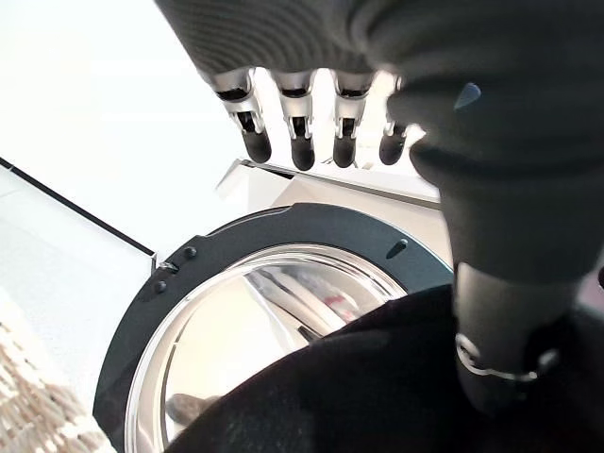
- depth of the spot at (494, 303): 70mm
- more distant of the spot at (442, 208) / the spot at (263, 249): the spot at (263, 249)
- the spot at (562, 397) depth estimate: 68mm
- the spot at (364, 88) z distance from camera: 127mm
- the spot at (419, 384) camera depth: 83mm
